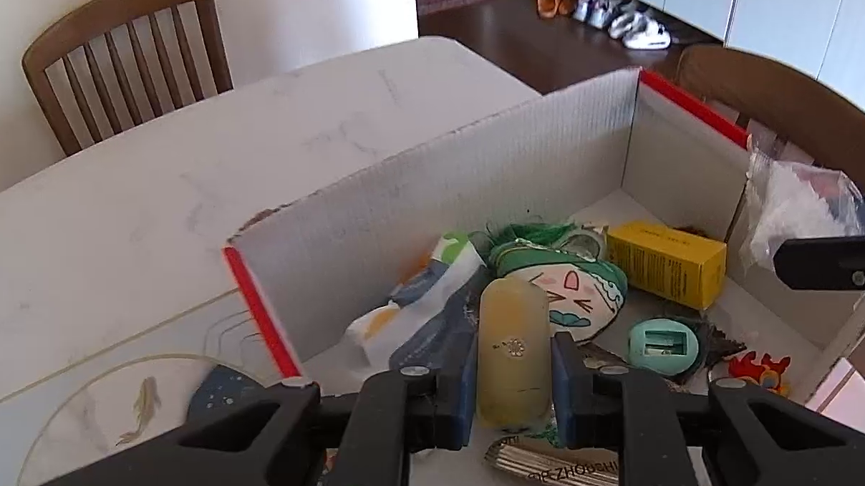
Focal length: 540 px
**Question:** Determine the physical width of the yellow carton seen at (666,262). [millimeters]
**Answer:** 42 millimeters

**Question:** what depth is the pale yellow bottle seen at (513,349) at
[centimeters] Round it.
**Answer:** 14 centimeters

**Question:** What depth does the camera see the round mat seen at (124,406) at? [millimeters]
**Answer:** 264 millimeters

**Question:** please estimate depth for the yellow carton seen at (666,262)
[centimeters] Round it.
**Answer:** 30 centimeters

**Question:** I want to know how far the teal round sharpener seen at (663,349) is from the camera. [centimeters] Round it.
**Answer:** 27 centimeters

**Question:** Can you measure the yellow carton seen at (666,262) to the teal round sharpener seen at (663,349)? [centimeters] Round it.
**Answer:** 5 centimeters

